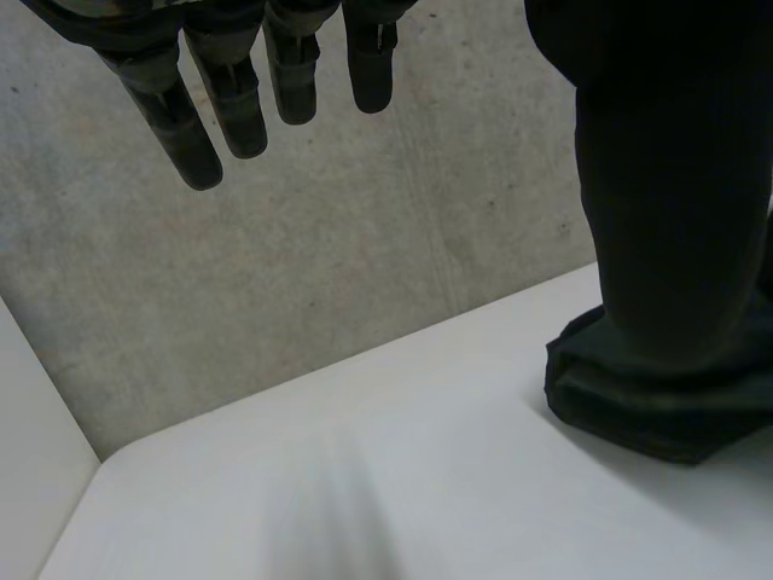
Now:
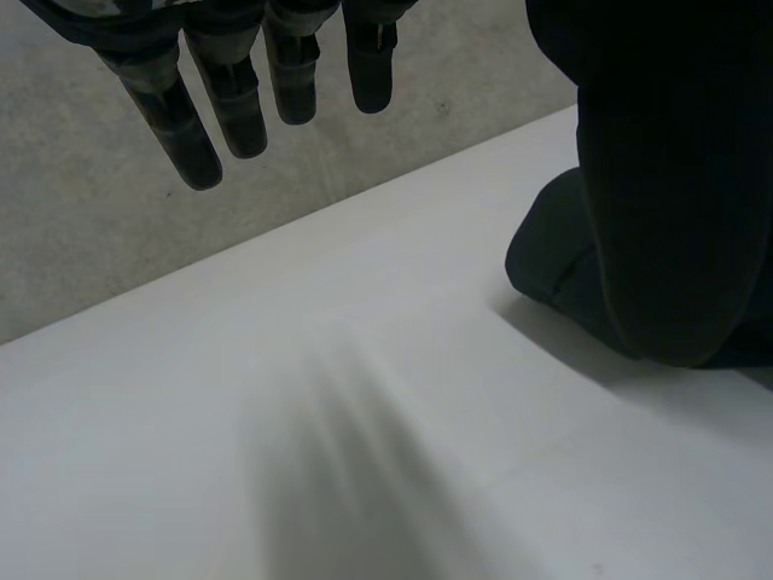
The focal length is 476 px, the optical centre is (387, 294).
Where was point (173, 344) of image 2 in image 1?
[324, 457]
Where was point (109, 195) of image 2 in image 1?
[262, 304]
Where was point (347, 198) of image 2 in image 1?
[468, 311]
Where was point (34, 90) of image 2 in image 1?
[219, 218]
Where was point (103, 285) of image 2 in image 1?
[245, 383]
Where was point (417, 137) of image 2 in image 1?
[537, 255]
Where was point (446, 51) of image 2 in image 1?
[569, 178]
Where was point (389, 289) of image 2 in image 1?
[538, 422]
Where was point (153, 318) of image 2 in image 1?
[298, 424]
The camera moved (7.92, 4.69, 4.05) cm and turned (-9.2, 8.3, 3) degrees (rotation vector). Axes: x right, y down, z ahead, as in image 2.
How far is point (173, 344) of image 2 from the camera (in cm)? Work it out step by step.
In image 1: (324, 457)
Lens distortion: small
With the camera's turn undone = (324, 457) rotated by (9.2, -8.3, -3) degrees = (263, 383)
Parallax in x = 263 − 173 = 90 px
Pixels from centre = 263 − 387 = -124 px
Depth = (focal length × move right − pixels from centre × move ahead) ÷ parallax = (476 × 7.92 − (-124) × 4.05) ÷ 90 = (3769.92 − (-502.2)) ÷ 90 = 4272.12 ÷ 90 = 47.5 cm
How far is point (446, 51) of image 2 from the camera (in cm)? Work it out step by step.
In image 1: (569, 178)
Lens distortion: small
With the camera's turn undone = (569, 178) rotated by (9.2, -8.3, -3) degrees = (493, 92)
Parallax in x = 493 − 446 = 47 px
Pixels from centre = 493 − 387 = 106 px
Depth = (focal length × move right − pixels from centre × move ahead) ÷ parallax = (476 × 7.92 − 106 × 4.05) ÷ 47 = (3769.92 − 429.3) ÷ 47 = 3340.62 ÷ 47 = 71.1 cm
